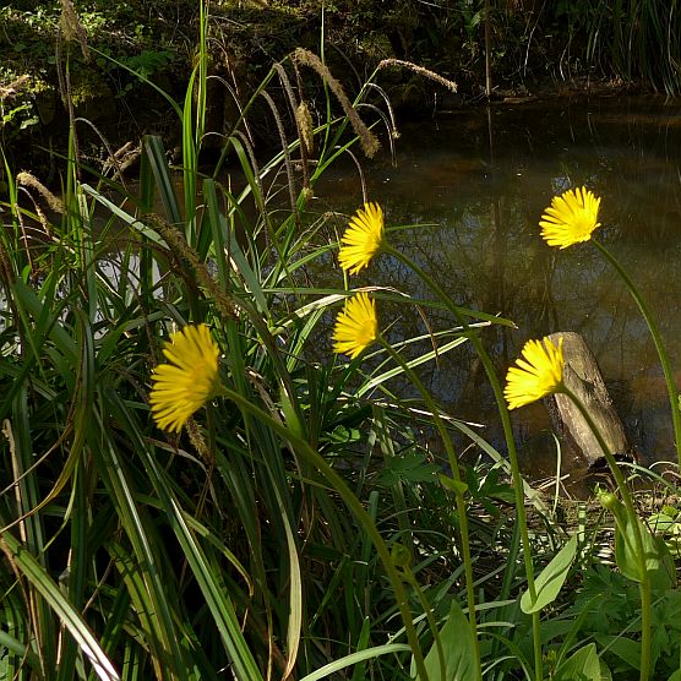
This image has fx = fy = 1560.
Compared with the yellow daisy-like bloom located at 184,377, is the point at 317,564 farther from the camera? Yes
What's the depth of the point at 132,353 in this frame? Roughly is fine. It's about 1.4 m away.
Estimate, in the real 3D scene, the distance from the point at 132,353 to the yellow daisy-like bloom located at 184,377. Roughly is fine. That's roughly 0.5 m.
